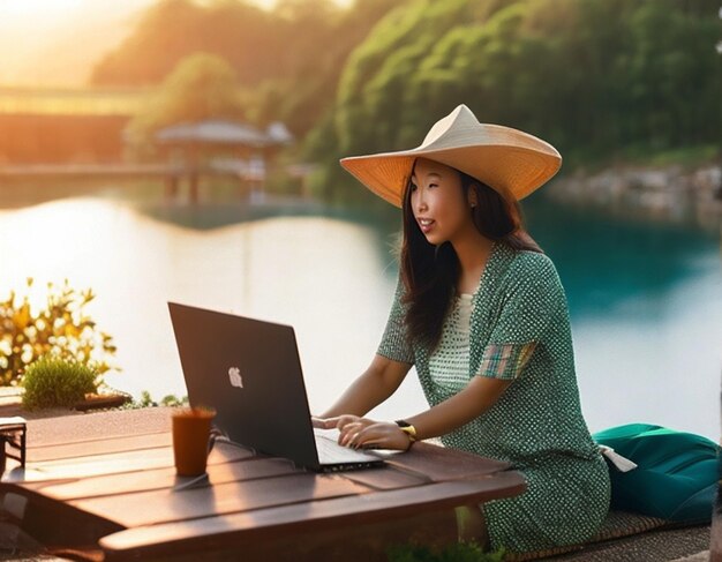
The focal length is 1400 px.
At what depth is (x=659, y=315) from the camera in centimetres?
1688

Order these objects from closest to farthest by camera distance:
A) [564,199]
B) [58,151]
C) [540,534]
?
[540,534] < [58,151] < [564,199]

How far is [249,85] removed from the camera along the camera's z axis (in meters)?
17.8

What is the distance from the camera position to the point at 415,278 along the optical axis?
2.74 metres

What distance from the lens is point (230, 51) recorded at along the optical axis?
1762 centimetres

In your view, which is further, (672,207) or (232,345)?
(672,207)

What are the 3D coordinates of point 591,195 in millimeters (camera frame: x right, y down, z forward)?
(2909, -1079, 17656)

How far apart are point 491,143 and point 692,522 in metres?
0.97

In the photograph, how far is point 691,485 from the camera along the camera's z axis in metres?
2.99

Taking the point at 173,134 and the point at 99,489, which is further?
the point at 173,134

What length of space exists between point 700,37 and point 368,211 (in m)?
4.87

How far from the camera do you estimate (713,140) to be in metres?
16.8

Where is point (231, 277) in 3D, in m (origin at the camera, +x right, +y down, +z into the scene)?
(-1.65, -0.04, 17.72)

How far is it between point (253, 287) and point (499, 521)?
50.8 feet

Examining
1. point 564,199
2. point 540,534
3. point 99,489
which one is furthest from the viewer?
point 564,199

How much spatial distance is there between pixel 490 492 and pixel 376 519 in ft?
0.64

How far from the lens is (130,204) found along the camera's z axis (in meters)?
16.6

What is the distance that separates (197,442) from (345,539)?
25cm

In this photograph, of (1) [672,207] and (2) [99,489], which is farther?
(1) [672,207]

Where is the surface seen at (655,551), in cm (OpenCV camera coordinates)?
(59, 54, 281)

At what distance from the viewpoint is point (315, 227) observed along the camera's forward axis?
18438mm

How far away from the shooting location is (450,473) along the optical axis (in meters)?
2.07

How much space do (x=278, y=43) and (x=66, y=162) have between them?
354 cm
